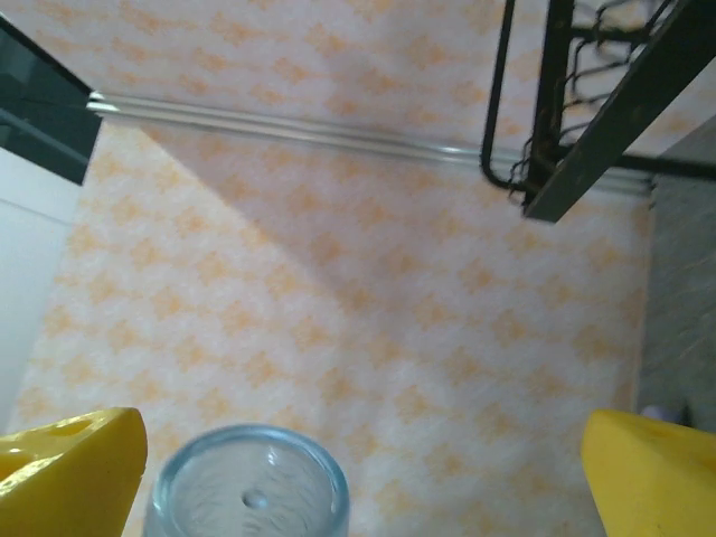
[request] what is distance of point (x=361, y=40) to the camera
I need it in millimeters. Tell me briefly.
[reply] Roughly 512 millimetres.
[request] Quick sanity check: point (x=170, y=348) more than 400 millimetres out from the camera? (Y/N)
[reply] Y.
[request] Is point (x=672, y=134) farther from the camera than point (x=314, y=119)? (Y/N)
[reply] N.
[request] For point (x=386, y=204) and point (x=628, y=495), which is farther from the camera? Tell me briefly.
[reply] I think point (x=386, y=204).
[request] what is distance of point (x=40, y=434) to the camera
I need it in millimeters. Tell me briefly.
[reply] Point (x=40, y=434) sits about 76 millimetres away.
